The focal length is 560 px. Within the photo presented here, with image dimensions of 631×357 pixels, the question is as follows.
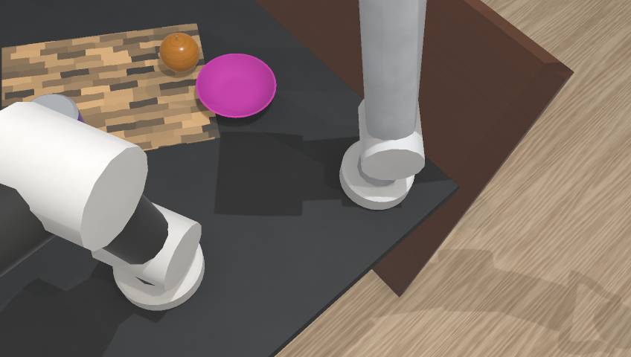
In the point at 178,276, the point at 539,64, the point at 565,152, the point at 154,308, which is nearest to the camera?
the point at 178,276

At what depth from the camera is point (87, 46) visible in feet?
3.038

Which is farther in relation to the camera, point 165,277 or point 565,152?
point 565,152

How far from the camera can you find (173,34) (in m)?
0.883

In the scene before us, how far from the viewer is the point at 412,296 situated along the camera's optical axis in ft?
5.564

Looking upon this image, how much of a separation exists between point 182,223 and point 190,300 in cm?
14.8

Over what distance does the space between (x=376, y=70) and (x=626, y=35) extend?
84.26 inches

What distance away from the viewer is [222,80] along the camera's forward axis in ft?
2.989

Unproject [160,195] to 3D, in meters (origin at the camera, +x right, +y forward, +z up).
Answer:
(-0.226, 0.813, -0.024)

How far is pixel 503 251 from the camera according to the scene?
1791 millimetres

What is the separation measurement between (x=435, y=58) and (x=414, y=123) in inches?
11.36

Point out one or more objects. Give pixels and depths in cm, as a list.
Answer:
- bowl (236, 85): 90.8 cm

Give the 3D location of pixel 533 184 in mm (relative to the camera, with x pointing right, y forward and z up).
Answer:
(746, 1918, -19)

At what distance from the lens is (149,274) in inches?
24.90

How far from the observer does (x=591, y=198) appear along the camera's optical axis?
190.9 centimetres

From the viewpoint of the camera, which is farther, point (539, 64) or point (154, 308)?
point (539, 64)

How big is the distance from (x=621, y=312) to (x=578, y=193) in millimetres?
409

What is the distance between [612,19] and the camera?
232.5cm
